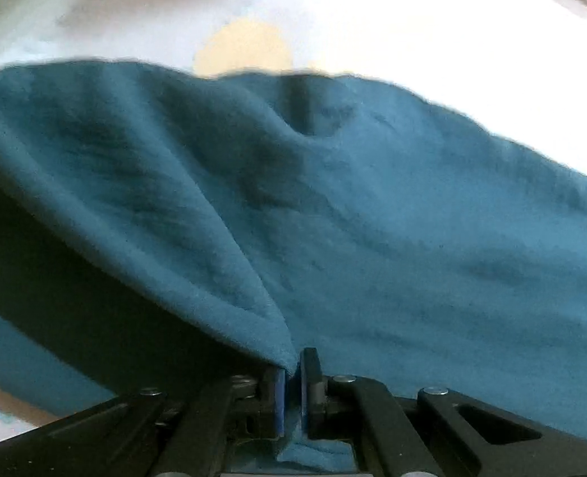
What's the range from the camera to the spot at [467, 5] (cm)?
37.6 cm.

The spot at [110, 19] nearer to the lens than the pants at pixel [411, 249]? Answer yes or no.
No.

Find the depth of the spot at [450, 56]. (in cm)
31.4 cm.

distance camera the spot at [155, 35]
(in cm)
29.1 cm.

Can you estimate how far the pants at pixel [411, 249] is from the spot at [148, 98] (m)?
0.138 m.

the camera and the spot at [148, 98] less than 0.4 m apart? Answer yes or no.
Yes.

